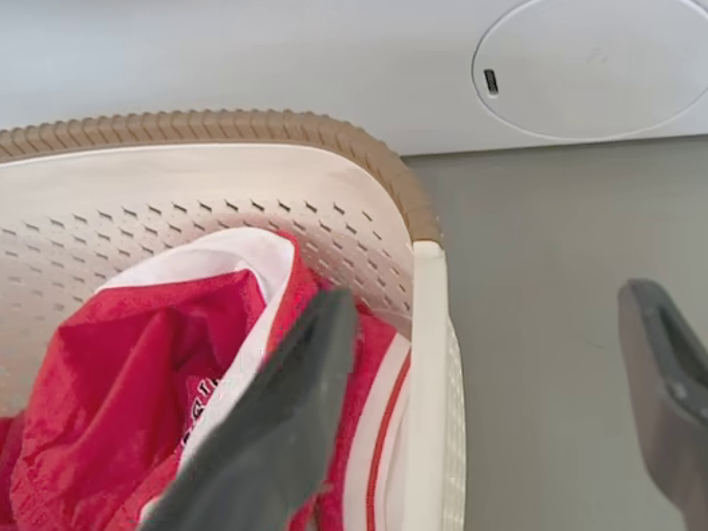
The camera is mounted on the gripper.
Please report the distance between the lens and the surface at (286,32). 28.4 centimeters from the camera.
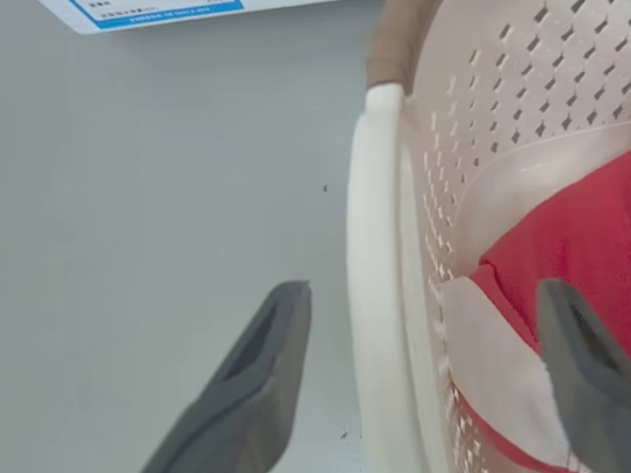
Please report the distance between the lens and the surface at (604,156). 22.7 centimeters from the camera.
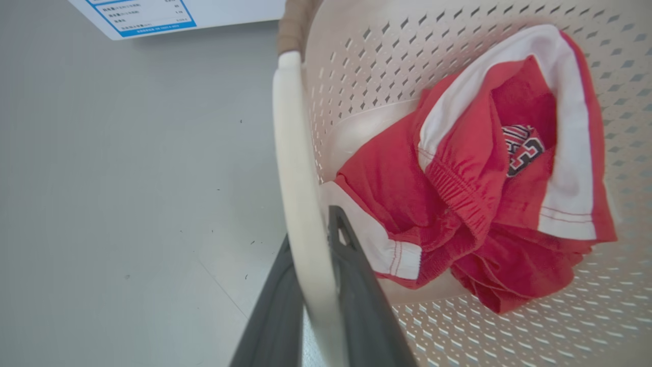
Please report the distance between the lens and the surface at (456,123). 16.0 centimeters from the camera.
